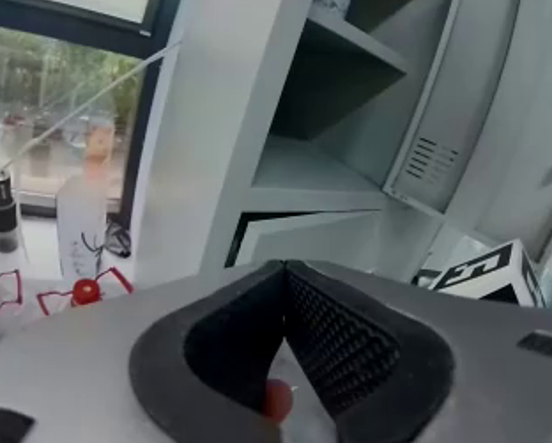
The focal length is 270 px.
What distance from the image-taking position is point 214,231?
28.1 centimetres

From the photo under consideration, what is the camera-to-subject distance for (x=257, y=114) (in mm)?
223

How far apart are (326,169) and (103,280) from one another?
0.656m

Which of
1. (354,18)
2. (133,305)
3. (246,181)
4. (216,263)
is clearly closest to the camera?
(133,305)

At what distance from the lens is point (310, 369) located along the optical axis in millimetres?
107

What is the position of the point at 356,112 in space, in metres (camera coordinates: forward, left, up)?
(0.462, -0.155, 0.200)

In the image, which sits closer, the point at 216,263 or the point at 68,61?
the point at 216,263

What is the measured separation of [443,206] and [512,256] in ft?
0.865

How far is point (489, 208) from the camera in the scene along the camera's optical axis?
0.322 m

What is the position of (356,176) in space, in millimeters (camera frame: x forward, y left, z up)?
(456, -142, 75)

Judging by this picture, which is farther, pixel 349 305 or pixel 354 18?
pixel 354 18

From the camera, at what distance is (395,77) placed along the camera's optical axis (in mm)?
385

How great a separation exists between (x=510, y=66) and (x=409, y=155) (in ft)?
0.647

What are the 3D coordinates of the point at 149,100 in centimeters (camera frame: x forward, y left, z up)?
(73.2, 40.7, 35.9)

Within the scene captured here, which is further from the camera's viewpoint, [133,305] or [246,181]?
[246,181]

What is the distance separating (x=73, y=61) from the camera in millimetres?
594

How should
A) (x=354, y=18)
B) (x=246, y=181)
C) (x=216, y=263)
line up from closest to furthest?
(x=246, y=181) → (x=216, y=263) → (x=354, y=18)

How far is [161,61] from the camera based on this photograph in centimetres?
67.4

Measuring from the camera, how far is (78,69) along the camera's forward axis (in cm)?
61.8

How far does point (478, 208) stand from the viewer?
32.6cm

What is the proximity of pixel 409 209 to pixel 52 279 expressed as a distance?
92.3 centimetres

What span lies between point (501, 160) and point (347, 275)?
0.343 metres

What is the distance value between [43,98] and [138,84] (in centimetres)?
31.7
